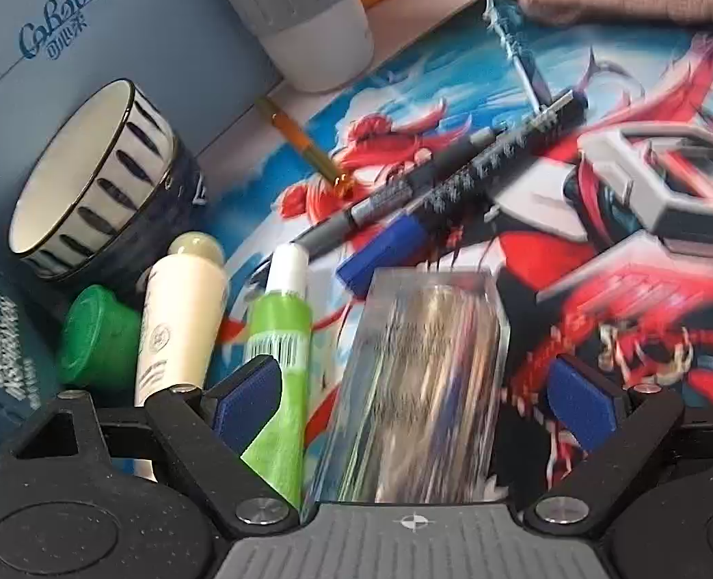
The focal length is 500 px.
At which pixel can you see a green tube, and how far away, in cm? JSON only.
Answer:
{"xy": [279, 333], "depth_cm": 18.8}

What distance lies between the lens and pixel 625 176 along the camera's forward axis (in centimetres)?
18.4

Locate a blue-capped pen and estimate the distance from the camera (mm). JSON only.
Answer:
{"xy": [386, 253], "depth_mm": 199}

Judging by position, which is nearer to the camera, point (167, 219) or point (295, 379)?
point (295, 379)

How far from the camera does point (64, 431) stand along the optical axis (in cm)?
8.4

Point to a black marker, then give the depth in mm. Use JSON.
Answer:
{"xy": [472, 178], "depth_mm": 202}

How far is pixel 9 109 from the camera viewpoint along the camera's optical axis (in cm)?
23.8

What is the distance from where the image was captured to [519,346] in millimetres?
166

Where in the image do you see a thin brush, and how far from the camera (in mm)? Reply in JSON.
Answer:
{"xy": [303, 148], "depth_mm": 276}

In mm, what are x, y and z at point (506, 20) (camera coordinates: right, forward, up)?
(96, 290, 175)

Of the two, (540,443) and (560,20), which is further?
(560,20)

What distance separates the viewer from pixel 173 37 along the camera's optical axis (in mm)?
288

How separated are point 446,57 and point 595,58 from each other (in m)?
0.094

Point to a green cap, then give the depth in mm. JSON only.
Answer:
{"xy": [97, 333], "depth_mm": 203}

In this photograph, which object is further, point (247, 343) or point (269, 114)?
point (269, 114)

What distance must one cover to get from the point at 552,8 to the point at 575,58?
43 millimetres

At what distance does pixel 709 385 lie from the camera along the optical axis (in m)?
0.128

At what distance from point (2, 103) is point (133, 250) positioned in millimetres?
137

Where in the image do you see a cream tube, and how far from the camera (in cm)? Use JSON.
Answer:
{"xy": [180, 320], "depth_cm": 19.6}

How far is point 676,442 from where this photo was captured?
0.076m

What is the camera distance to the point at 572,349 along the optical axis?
157 mm

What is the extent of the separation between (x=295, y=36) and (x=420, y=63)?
0.080m

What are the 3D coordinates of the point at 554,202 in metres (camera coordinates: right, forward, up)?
(0.079, 0.193, 0.035)
